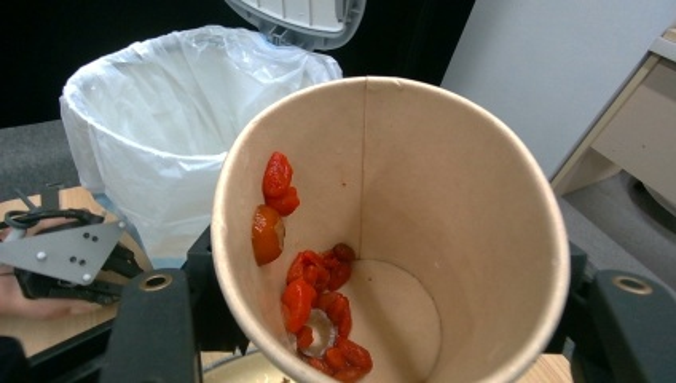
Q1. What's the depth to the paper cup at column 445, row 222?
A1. 12.4 centimeters

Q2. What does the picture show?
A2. A paper cup with soft red pieces inside is held in front of an open bin with a clear plastic liner.

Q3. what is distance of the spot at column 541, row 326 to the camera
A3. 6.2 centimeters

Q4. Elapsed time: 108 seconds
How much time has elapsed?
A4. 108 seconds have elapsed.

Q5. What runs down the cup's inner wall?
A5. A thin vertical seam

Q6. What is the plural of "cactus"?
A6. Cacti or cactuses

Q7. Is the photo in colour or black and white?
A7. In colour

